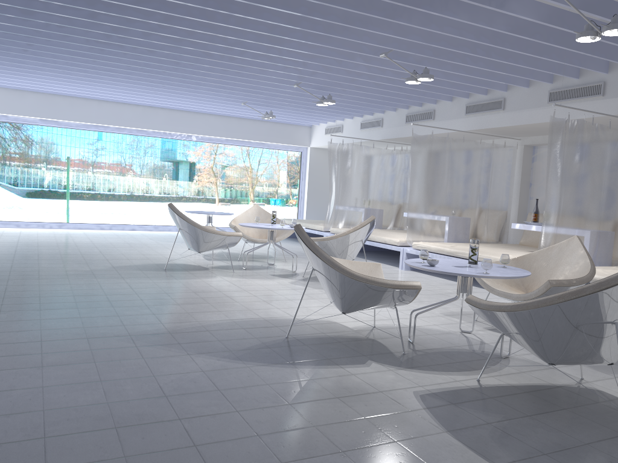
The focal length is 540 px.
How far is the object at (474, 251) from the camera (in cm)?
362.0
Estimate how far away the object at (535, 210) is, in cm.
659.5
